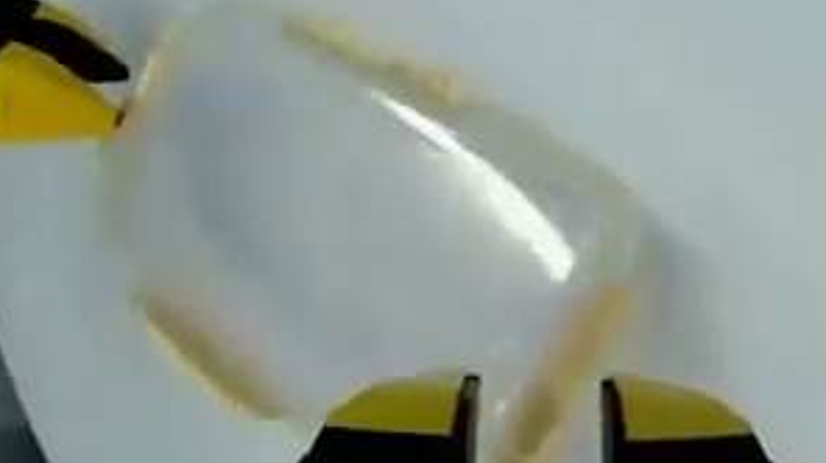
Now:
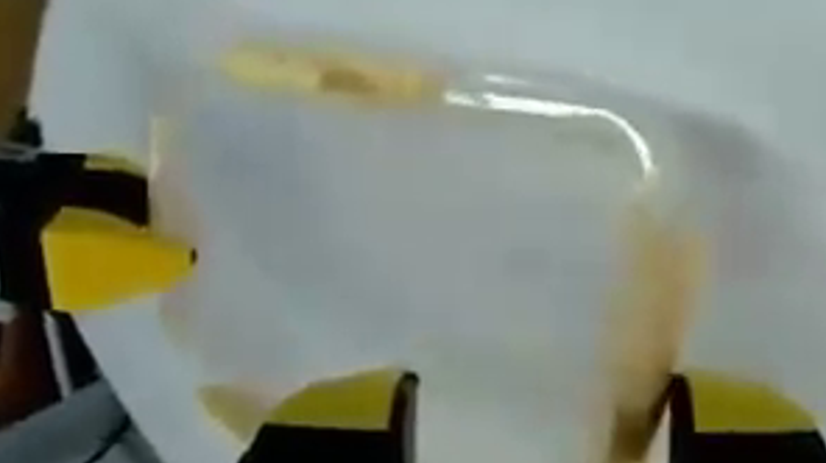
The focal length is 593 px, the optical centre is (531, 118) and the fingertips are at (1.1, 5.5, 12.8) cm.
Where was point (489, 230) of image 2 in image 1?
[444, 230]
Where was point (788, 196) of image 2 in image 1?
[698, 280]
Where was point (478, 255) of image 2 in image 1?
[426, 249]
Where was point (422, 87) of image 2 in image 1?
[424, 84]
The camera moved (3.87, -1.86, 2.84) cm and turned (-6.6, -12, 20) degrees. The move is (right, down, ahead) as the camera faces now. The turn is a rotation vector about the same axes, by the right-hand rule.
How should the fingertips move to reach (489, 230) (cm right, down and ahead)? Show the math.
Same point in image 1: (444, 230)
Lens distortion: small
Corrected for the turn = (444, 230) rotated by (6.6, 12, -20) degrees = (598, 162)
Parallax in x = 598 - 489 = 109 px
Pixels from centre = 598 - 531 = 67 px
Depth = (focal length * move right - pixels from centre * move ahead) / parallax = (593 * 3.87 - 67 * 2.84) / 109 = (2294.91 - 190.28) / 109 = 2104.63 / 109 = 19.3 cm
Right of the camera = (x - centre x) * depth / focal length = (489 - 531) * 19.3 / 593 = -1.4 cm
Down from the camera = (y - centre y) * depth / focal length = (230 - 118) * 19.3 / 593 = 3.6 cm
Offset = (right, down, depth) - fingertips = (-1.4, 3.6, 19.3) - (1.1, 5.5, 12.8) = (-2.5, -1.9, 6.5) cm
Between the fingers? no
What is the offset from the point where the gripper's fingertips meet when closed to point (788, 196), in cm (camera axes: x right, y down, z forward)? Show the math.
Same point in image 1: (698, 280)
Lens distortion: large, but it has little effect on this depth
Corrected for the turn = (698, 280) rotated by (6.6, 12, -20) degrees = (874, 128)
Parallax in x = 874 - 788 = 86 px
Pixels from centre = 874 - 531 = 343 px
Depth = (focal length * move right - pixels from centre * move ahead) / parallax = (593 * 3.87 - 343 * 2.84) / 86 = (2294.91 - 974.12) / 86 = 1320.79 / 86 = 15.4 cm
Right of the camera ≈ 7.1 cm
Down from the camera ≈ 2.2 cm
Offset = (right, down, depth) - fingertips = (7.1, 2.2, 15.4) - (1.1, 5.5, 12.8) = (6.0, -3.3, 2.6) cm
Between the fingers? no
